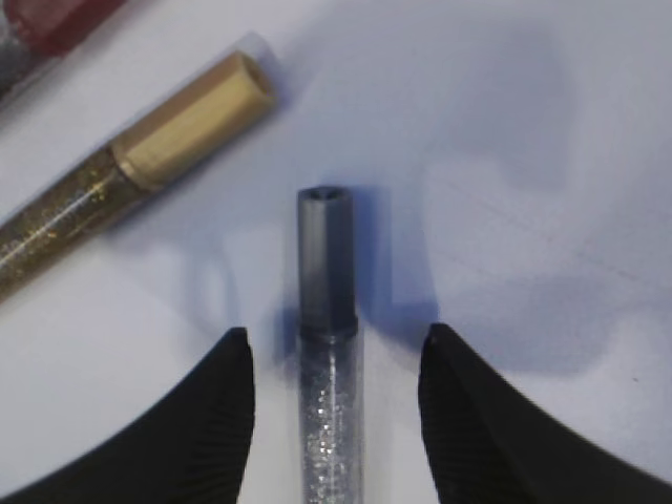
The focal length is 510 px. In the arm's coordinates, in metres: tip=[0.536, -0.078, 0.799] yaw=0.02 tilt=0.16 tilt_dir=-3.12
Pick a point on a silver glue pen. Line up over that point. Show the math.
Silver glue pen: pixel (327, 316)
Spot straight below the gripper: (333, 339)
Error right in the picture ≈ 0.000 m
Error up in the picture ≈ 0.011 m
Picture right, in the arm's axes = (cos(yaw), sin(yaw)) = (cos(0.02), sin(0.02)) = (1.000, 0.020)
Picture up, in the arm's axes = (-sin(yaw), cos(yaw)) = (-0.020, 1.000)
Move = error right * picture right + error up * picture up = 0.000 * (1.000, 0.020) + 0.011 * (-0.020, 1.000) = (0.000, 0.011) m
New position = tip + move = (0.536, -0.078) + (0.000, 0.011) = (0.536, -0.067) m
Distance to move = sqrt(0.000^2 + 0.011^2) = 0.011 m
Already lined up (within 0.02 m)? 0.011 < 0.02, so yes
